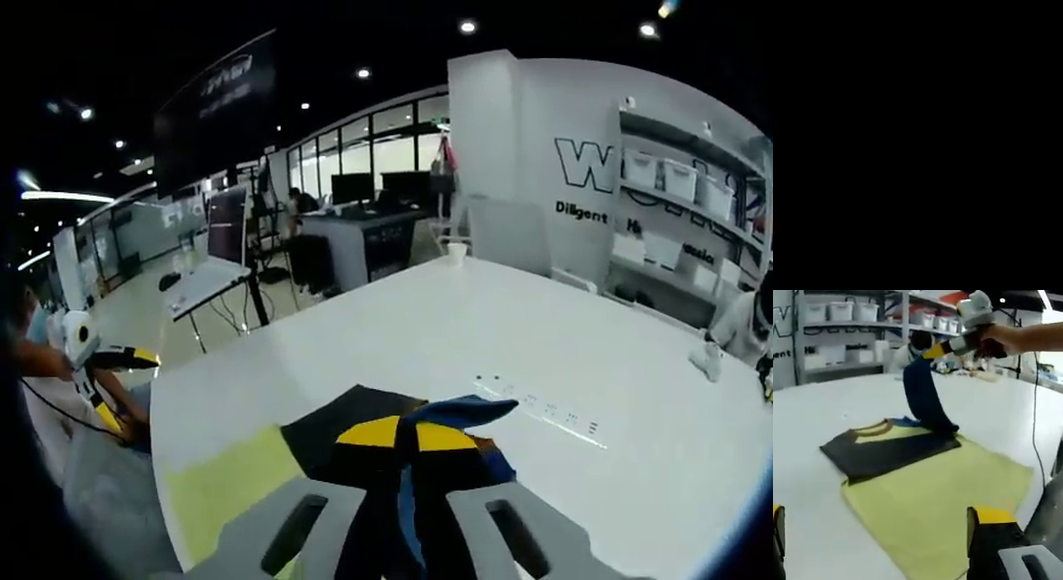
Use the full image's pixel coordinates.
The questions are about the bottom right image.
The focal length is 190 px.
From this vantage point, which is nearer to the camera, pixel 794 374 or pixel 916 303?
pixel 794 374

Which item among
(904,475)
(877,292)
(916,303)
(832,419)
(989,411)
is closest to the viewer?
(904,475)

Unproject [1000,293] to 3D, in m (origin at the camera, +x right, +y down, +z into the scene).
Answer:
(2.742, -4.083, 4.249)

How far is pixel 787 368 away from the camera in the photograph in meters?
2.037

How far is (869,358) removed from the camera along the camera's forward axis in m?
2.426

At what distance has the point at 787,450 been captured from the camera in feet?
1.270

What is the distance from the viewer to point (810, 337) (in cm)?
211.5

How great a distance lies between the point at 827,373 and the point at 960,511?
2.715 meters

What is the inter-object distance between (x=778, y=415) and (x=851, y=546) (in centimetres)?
58.0

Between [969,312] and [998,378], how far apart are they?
1415 mm

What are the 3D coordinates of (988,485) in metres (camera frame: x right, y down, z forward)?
(0.143, 0.099, 0.358)

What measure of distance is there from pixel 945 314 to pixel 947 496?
451.3cm

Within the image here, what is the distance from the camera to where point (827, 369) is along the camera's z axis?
1968mm

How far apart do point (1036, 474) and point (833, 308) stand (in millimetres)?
2350

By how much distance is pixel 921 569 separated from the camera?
0.658 feet

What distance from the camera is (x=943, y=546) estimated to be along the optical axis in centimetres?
23.6

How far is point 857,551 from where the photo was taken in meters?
0.212

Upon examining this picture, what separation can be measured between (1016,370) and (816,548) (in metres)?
2.449

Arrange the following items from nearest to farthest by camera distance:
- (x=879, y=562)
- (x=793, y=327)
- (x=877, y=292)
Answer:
(x=879, y=562) → (x=793, y=327) → (x=877, y=292)

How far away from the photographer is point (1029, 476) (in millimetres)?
388

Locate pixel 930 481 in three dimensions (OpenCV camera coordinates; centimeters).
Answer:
(2.5, 8.8, 35.7)

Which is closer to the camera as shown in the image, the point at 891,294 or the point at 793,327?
the point at 793,327

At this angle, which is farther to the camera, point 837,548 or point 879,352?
point 879,352
